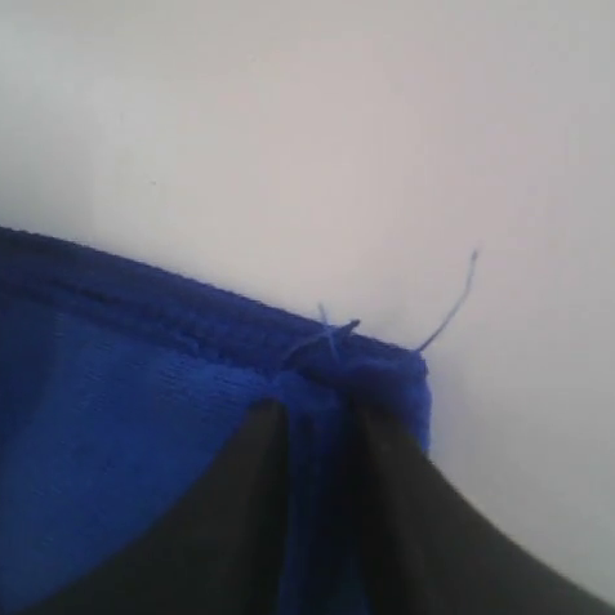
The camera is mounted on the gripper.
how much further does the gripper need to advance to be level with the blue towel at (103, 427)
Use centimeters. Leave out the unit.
1.9
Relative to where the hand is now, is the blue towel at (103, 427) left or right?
left
